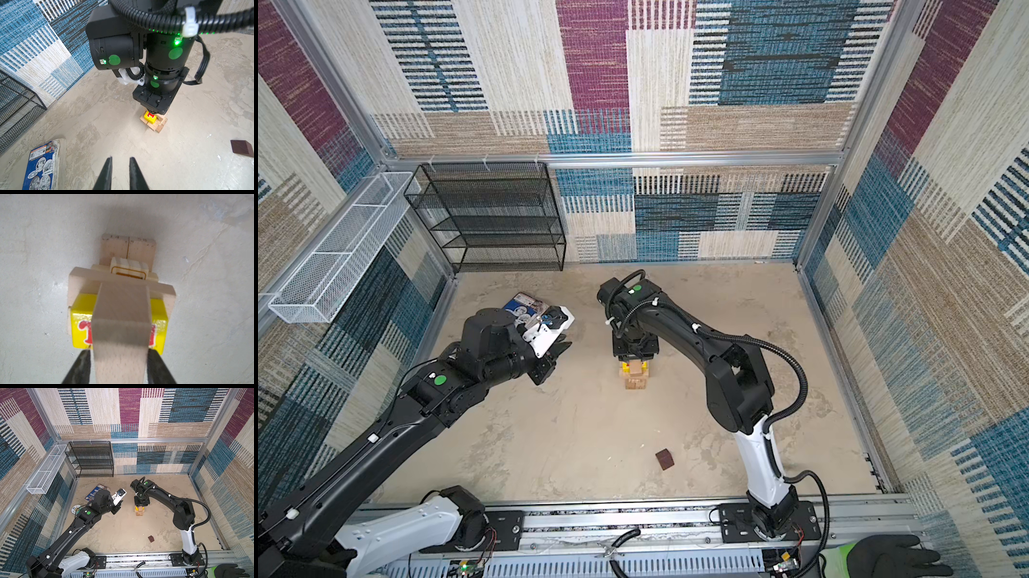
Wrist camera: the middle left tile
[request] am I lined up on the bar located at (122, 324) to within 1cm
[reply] No
